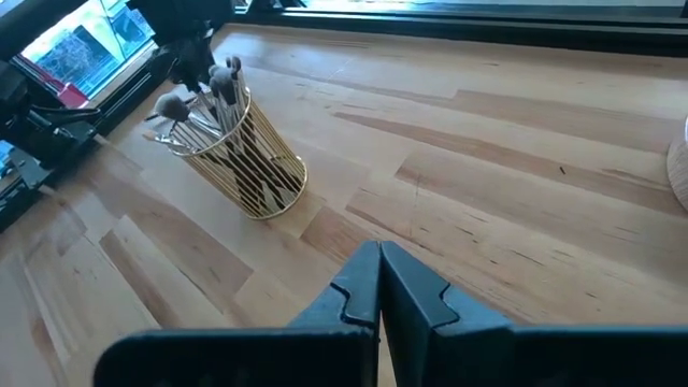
- The spot at pixel column 115, row 283 — depth?
- 36.3 cm
- am i right that the spot at pixel column 352, row 182 is further from camera than the spot at pixel column 509, row 181
(yes/no)
- yes
- Checking: how far is the spot at pixel column 117, row 143 from my camera right now?
- 54.5 cm
- So how far away from us is the spot at pixel column 522, row 167 in this picture?
- 26.4 cm
- Which object has the greater depth, the spot at pixel column 500, row 178 or the spot at pixel column 541, row 295?
- the spot at pixel column 500, row 178
